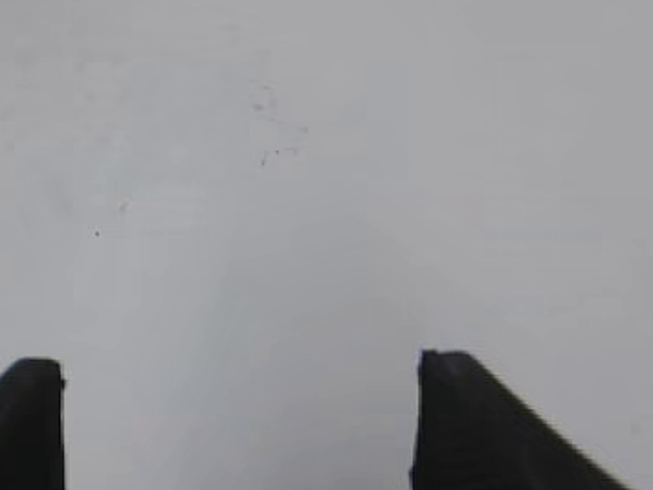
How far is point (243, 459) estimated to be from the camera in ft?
1.194

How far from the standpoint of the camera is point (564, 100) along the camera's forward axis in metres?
0.513

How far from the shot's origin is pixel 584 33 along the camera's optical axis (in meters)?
0.548

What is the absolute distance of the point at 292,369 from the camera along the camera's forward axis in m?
0.391

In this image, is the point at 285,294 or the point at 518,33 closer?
the point at 285,294

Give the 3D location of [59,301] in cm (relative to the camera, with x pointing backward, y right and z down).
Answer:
(-39.5, -11.9, 2.6)

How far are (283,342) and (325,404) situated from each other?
3.4 centimetres

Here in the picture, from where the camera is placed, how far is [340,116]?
0.485 metres

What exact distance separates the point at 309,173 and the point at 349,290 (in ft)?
0.239

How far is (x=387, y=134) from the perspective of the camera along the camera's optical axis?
481 millimetres

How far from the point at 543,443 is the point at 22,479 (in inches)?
2.21

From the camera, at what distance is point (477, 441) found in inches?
3.80

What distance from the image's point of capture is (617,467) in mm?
384

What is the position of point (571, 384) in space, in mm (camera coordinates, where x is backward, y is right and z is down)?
(-405, 106, 61)

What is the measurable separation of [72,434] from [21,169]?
5.71 inches

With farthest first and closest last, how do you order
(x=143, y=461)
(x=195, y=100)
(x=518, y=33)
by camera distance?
(x=518, y=33)
(x=195, y=100)
(x=143, y=461)

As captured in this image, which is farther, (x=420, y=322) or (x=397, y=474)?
(x=420, y=322)

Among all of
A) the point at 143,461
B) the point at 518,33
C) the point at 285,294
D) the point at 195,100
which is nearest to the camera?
the point at 143,461

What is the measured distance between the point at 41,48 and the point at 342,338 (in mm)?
238

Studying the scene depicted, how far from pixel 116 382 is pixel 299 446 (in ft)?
0.268

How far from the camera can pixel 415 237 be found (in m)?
0.442

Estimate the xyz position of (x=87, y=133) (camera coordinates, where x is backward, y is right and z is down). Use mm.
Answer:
(-456, -123, -58)

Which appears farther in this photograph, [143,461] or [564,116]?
[564,116]
